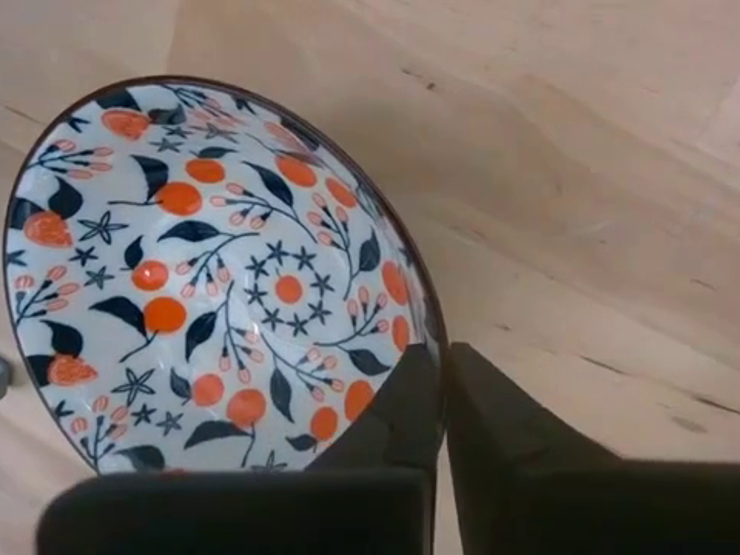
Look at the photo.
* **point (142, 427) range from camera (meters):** 0.14
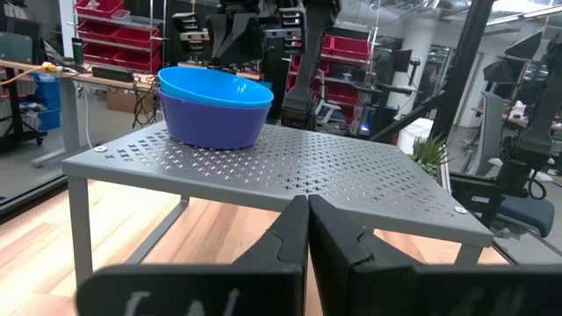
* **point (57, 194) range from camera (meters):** 0.44
